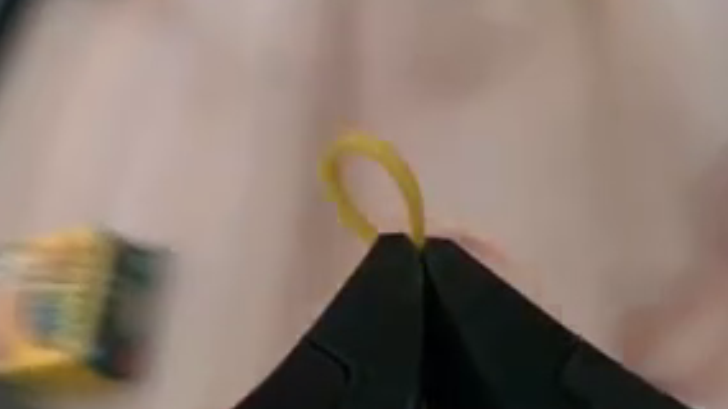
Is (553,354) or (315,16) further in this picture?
(315,16)

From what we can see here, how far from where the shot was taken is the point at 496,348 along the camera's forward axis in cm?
7.5

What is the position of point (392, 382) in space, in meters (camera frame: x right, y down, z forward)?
(0.002, 0.014, 0.069)

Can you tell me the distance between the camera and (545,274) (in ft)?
1.10

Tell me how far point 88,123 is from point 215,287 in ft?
0.54

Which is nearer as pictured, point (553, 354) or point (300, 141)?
point (553, 354)

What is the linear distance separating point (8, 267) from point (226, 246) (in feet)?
0.35

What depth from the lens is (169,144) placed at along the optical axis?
1.490 feet

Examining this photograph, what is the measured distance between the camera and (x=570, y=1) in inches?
16.20

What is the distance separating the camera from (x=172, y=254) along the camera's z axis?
40.8 cm

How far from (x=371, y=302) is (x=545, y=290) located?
0.26 m

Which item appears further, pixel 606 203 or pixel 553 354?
pixel 606 203

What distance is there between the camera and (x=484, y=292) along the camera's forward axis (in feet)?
0.29

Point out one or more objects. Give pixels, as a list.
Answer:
- yellow rubber band (376,182)

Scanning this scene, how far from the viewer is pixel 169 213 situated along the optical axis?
425 mm

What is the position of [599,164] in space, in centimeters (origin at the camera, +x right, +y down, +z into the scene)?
(10.0, -1.7, 35.4)

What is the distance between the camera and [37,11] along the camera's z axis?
584mm

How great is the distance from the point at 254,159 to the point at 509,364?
36.3cm
